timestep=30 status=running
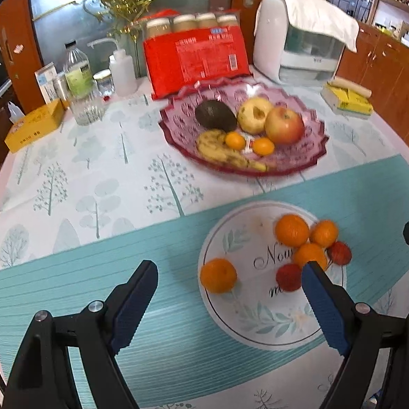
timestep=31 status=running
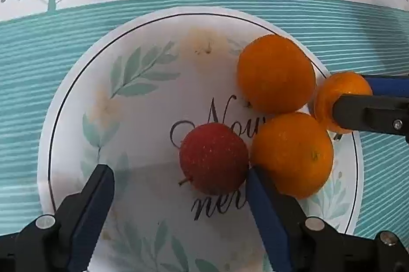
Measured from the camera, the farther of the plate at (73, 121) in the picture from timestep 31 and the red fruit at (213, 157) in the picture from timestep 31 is the plate.
